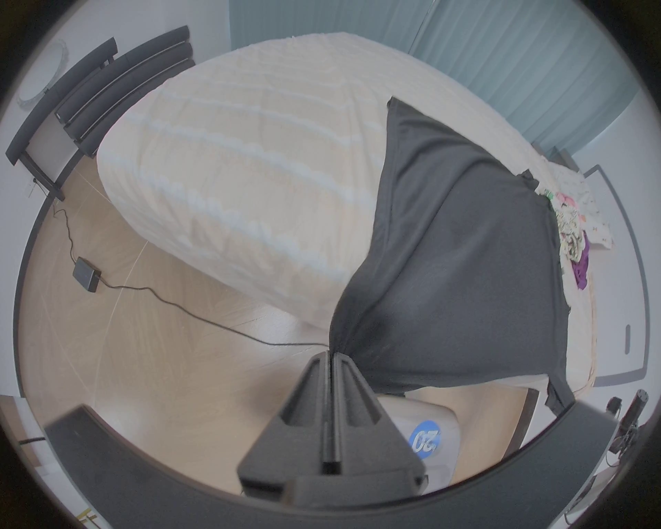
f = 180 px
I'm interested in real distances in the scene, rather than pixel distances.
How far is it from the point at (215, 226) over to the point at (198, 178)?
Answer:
Around 0.059m, point to point.
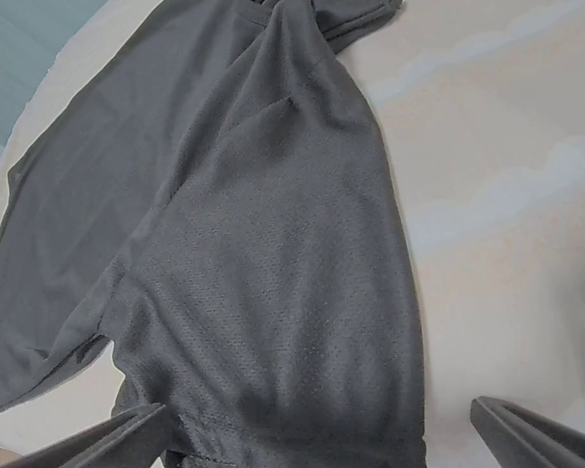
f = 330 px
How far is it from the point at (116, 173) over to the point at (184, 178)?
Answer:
Around 0.122m, point to point.
